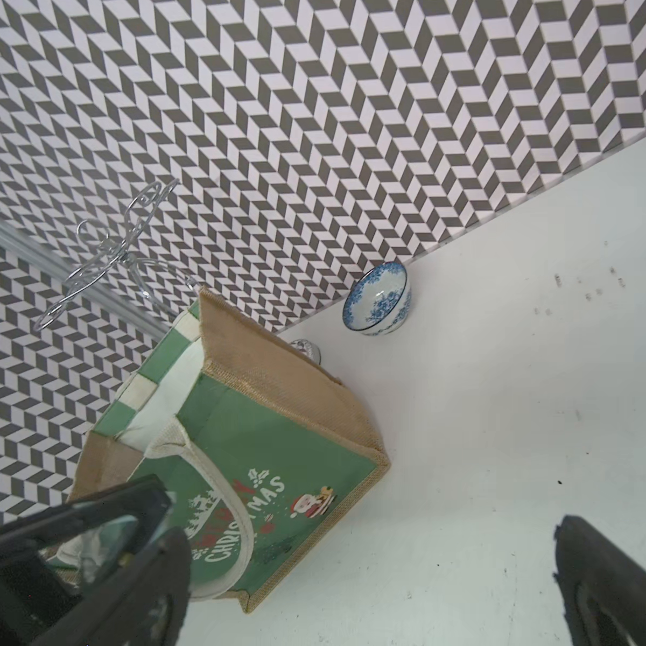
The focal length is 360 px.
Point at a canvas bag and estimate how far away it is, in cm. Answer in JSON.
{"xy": [254, 434], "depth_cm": 34.4}
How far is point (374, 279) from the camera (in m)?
0.598
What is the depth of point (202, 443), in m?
0.319
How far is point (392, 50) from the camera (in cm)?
42.5
